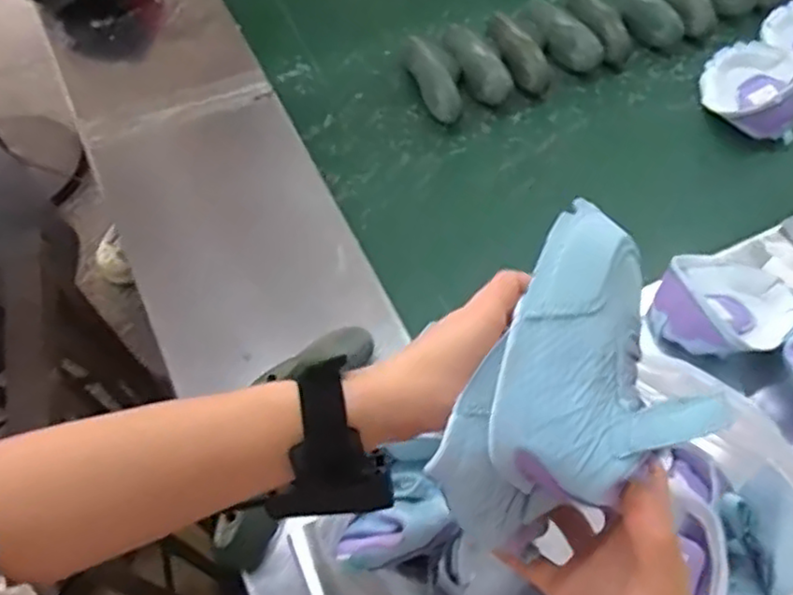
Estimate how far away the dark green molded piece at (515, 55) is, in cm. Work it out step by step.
Edges: (497, 13), (542, 96)
True size ≈ 13.6 cm
Size in the image = √((542 − 497)² + (96 − 13)²) = 94 px
Focal length ≈ 700 px
Distance = focal length × true size ÷ size in the image = 700 × 13.6 ÷ 94 = 101.3 cm
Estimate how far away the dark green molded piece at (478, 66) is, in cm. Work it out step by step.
Edges: (454, 25), (502, 105)
True size ≈ 13.1 cm
Size in the image = √((502 − 454)² + (105 − 25)²) = 93 px
Distance = focal length × true size ÷ size in the image = 700 × 13.1 ÷ 93 = 98.6 cm
